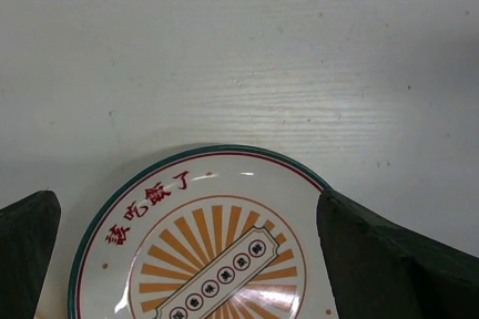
**Tell me the distance from the camera to the plate at (202,311). (Unit: m)**
0.295 metres

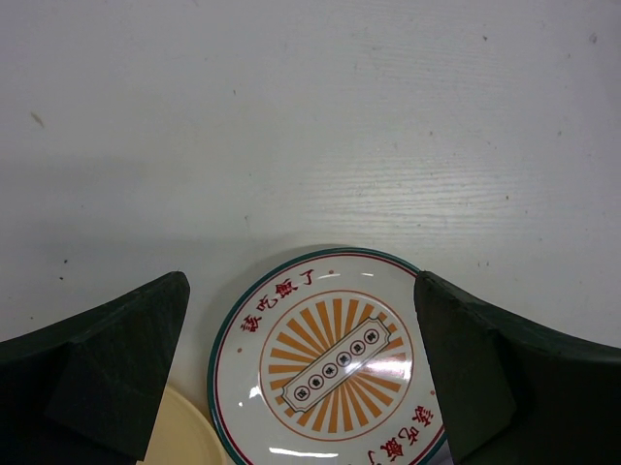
**Tell me the distance from the camera to the plate at (320,377). (Unit: m)**
0.296 metres

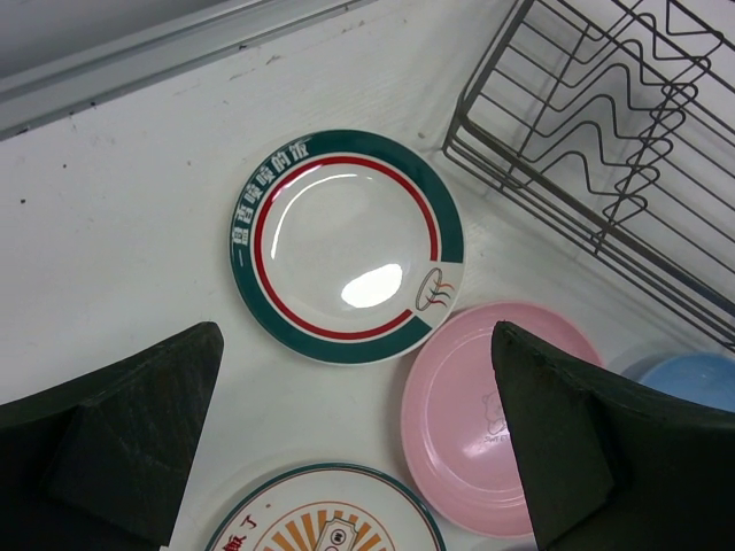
**Tell me the distance from the camera to the pink plate at (457,448). (Unit: m)**
0.387 metres

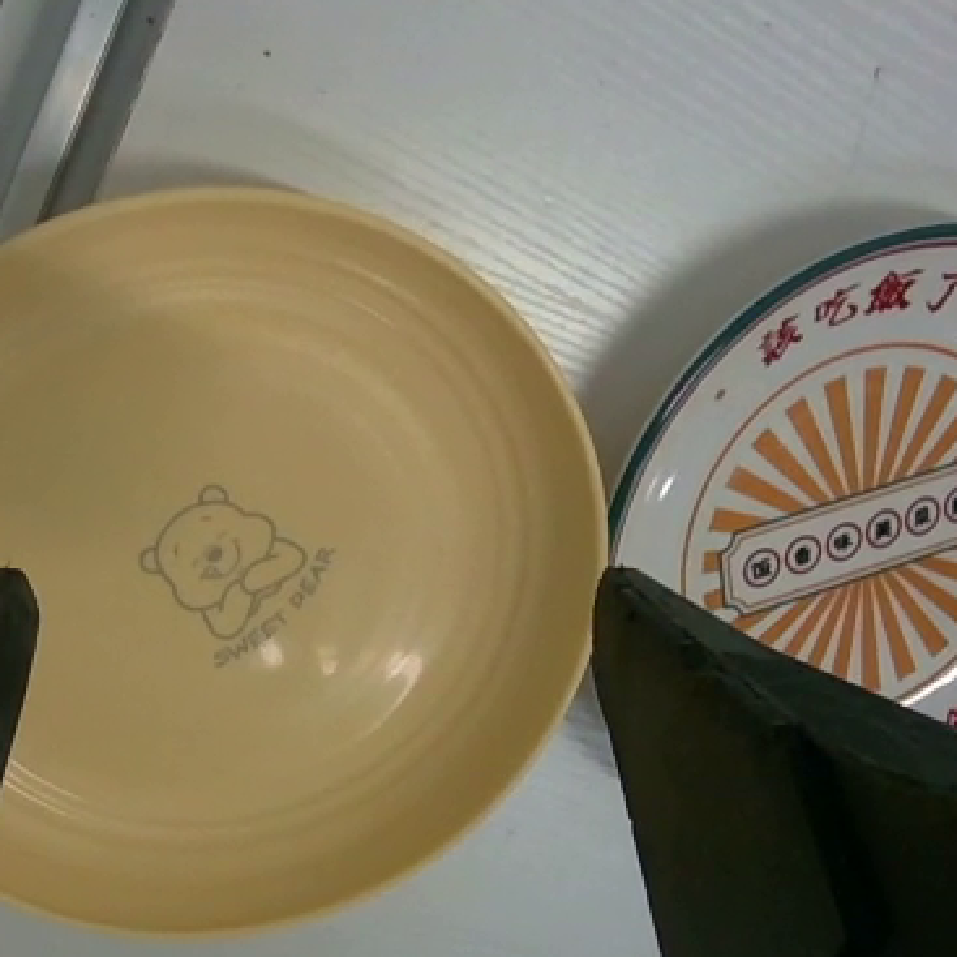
**Tell me the distance from the camera to the plate at (282,470). (Unit: m)**
0.266 metres

